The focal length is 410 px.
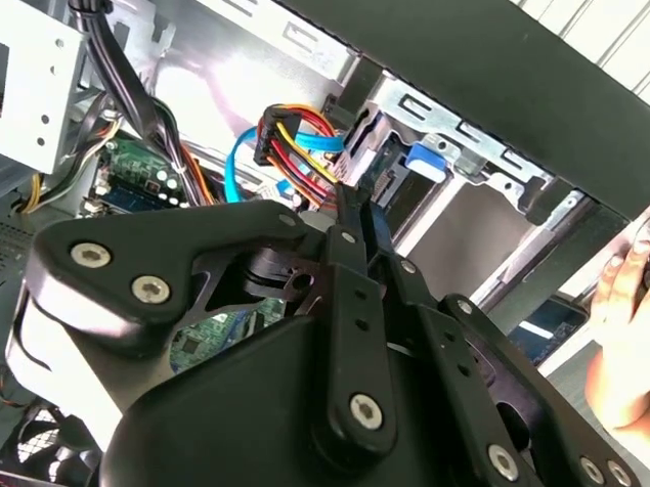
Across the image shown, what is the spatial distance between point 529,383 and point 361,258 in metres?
0.052

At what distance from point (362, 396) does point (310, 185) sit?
0.376 ft

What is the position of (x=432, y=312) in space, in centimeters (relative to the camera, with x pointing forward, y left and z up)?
(10.1, -2.7, -1.7)

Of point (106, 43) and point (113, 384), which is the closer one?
point (113, 384)

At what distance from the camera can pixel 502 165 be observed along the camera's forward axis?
0.158m

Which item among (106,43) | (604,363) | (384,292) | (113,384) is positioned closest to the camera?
(113,384)

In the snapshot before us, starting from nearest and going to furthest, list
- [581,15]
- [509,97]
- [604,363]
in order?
[509,97] → [581,15] → [604,363]

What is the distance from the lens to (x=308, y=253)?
11.2cm

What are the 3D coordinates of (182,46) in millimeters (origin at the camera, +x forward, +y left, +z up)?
(287, 102, 142)

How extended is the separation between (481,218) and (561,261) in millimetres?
78

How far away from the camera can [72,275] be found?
0.213 ft

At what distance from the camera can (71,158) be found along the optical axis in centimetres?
31.9

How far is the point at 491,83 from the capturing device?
13.8 cm

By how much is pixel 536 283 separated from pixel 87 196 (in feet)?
1.066

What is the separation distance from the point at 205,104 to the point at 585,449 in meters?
0.308

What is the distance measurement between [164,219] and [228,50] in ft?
0.801

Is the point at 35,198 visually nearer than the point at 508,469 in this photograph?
No

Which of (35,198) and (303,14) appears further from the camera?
(35,198)

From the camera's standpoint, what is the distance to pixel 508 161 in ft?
0.514

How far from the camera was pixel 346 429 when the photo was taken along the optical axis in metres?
0.060

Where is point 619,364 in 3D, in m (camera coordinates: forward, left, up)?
(0.425, -0.311, -0.128)

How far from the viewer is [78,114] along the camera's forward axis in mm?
246

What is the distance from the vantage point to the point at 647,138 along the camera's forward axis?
148 mm
